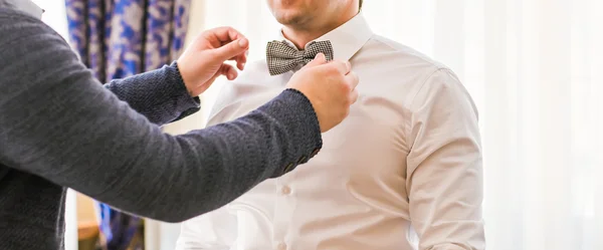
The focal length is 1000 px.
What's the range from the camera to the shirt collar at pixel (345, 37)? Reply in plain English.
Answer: The camera is 1.85 m from the shirt collar at pixel (345, 37).
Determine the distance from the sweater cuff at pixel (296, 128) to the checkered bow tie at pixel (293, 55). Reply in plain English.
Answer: Best guess: 0.54 m.
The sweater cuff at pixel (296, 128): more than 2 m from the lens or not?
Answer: no
